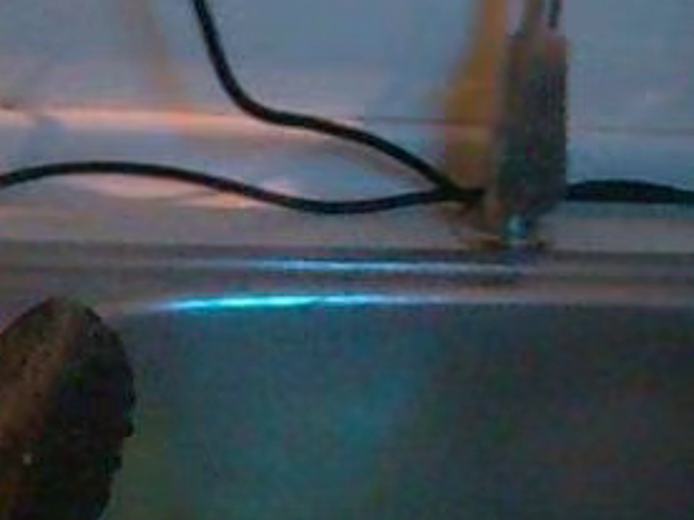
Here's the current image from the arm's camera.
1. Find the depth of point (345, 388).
39.3 cm
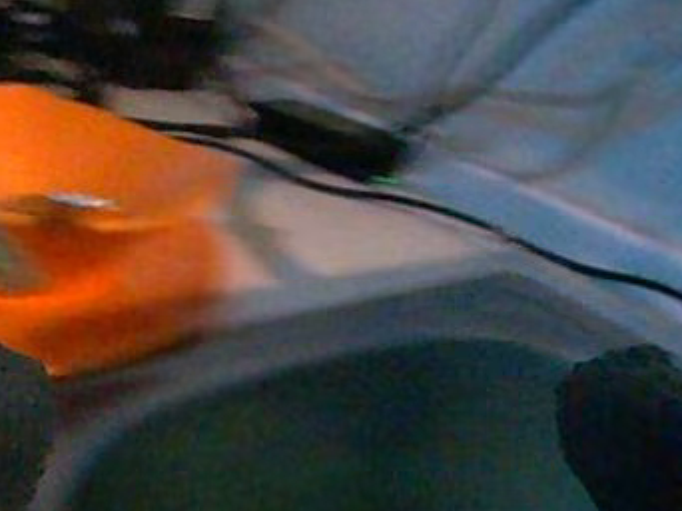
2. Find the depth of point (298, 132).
64.1 cm
